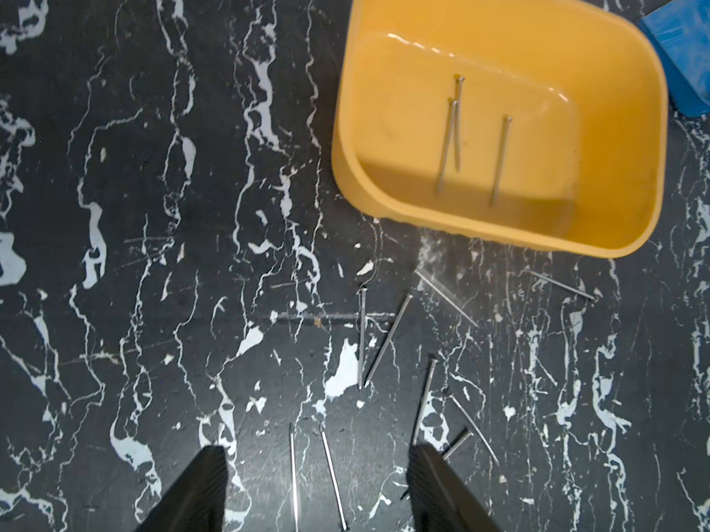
How far away from the viewer does the storage box at (503, 231) sit? A rough figure will do.
The depth of the storage box at (503, 231) is 223 mm.
How far away from the viewer does the desktop at (56, 289) sit? A rough figure will do.
The depth of the desktop at (56, 289) is 197 mm.
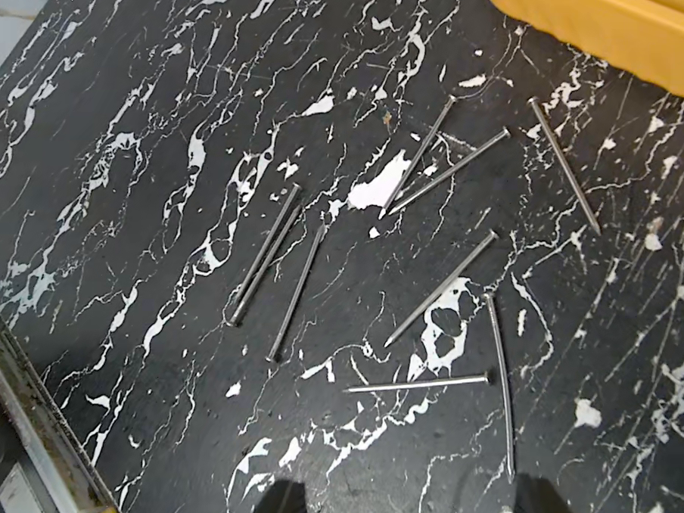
How far away from the viewer does the desktop at (179, 67) sit? A rough figure will do.
The depth of the desktop at (179, 67) is 410 mm.
How far away from the viewer does the box at (651, 29) sit? A rough figure will do.
The depth of the box at (651, 29) is 174 mm.
